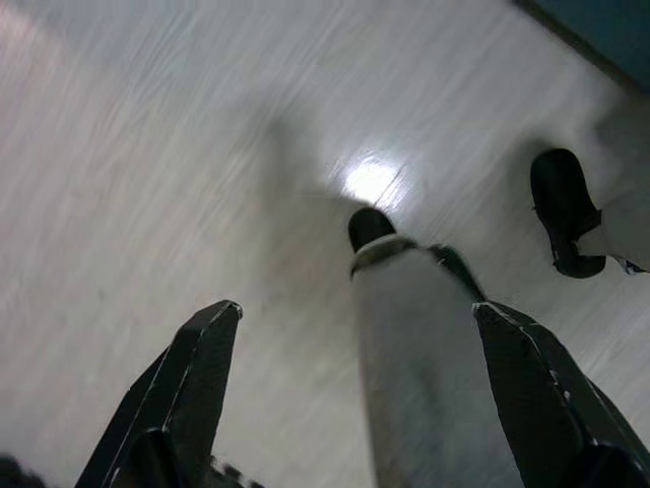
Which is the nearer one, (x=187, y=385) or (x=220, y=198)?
(x=187, y=385)

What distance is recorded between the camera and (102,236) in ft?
2.135

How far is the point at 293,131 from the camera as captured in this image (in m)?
0.590

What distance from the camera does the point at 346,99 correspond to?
22.78 inches

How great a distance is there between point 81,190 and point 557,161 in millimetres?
712

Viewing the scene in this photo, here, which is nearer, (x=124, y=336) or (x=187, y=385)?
(x=187, y=385)

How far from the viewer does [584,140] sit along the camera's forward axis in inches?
22.51

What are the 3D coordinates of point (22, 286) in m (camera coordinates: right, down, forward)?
(-0.519, 0.070, 0.679)

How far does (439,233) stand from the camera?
606 mm

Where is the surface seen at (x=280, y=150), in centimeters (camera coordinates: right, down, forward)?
(-7.5, -13.6, 59.6)

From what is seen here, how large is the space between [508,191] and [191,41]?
50.9cm

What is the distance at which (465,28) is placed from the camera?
55.6 cm

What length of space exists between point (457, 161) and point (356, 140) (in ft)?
0.480

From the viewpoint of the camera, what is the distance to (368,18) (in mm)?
566

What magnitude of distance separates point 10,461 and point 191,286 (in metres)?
0.545

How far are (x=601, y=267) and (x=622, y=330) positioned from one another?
0.415 feet

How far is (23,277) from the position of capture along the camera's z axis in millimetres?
675

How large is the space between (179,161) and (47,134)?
0.720ft

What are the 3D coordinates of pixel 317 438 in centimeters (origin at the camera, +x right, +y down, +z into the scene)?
(-2.5, 32.6, 68.6)

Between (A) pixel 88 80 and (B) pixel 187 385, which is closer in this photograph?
(B) pixel 187 385

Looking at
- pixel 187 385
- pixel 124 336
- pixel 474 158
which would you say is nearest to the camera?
pixel 187 385

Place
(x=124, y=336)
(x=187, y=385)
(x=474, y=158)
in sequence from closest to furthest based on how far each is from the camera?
(x=187, y=385) → (x=474, y=158) → (x=124, y=336)

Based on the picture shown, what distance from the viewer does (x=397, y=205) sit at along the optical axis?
0.606 metres
